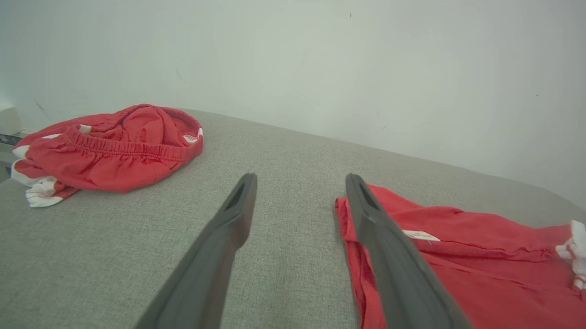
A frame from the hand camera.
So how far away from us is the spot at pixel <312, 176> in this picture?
about 30.8cm
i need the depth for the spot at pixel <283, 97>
about 60.1cm
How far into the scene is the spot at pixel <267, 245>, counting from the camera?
about 20.8cm
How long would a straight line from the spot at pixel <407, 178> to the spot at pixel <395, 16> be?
about 40.1cm
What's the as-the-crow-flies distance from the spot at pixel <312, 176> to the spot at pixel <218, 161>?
about 13.1cm
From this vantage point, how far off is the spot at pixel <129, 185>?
about 22.6cm
